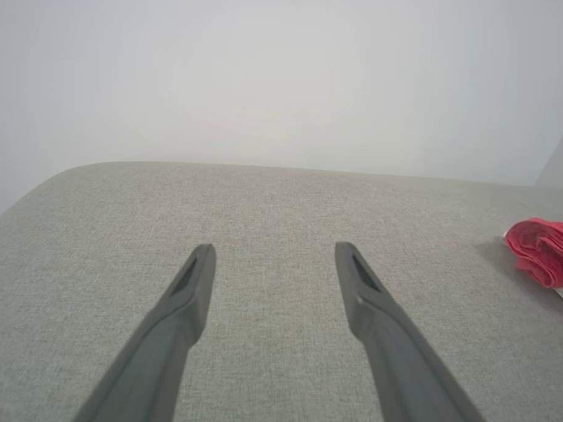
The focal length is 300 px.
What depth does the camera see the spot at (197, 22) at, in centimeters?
52.5

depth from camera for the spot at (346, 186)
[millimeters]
445

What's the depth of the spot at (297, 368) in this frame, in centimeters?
20.5

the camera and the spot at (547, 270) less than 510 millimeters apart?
yes

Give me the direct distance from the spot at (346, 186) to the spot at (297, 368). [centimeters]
29.4

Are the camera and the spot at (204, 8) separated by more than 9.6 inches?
yes

